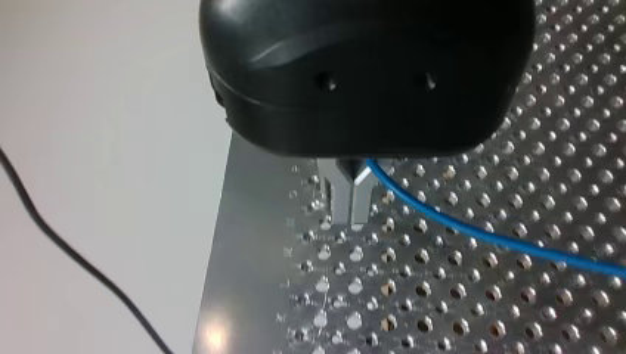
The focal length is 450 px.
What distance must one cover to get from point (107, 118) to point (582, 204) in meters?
0.340

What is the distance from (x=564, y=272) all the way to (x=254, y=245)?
188mm

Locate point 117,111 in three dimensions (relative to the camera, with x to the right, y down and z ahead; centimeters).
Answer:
(-15.4, -6.1, 34.5)

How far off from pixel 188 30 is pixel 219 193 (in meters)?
0.165

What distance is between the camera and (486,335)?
9.98 inches

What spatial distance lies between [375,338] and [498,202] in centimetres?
11.7

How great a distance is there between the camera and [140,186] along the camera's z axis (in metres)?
0.313

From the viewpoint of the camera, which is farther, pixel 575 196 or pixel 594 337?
pixel 575 196

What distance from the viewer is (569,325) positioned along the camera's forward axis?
0.253 m

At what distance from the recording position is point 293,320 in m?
0.263

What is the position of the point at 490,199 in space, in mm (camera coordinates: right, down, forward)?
(111, 6, 290)

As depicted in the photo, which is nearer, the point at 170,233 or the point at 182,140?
the point at 170,233

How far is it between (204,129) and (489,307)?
227mm

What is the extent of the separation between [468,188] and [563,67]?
12.9 cm

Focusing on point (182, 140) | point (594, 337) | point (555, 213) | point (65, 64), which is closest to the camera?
point (594, 337)

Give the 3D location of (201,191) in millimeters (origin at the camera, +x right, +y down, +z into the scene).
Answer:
(-80, 0, 307)

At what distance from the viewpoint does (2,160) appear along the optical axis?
25.1 cm

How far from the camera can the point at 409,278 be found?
0.271 metres

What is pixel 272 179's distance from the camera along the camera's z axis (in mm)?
307

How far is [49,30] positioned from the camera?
392 millimetres

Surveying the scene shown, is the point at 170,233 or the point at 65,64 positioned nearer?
the point at 170,233

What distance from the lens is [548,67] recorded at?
335mm

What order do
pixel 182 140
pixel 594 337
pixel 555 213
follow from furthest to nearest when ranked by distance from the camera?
pixel 182 140 → pixel 555 213 → pixel 594 337
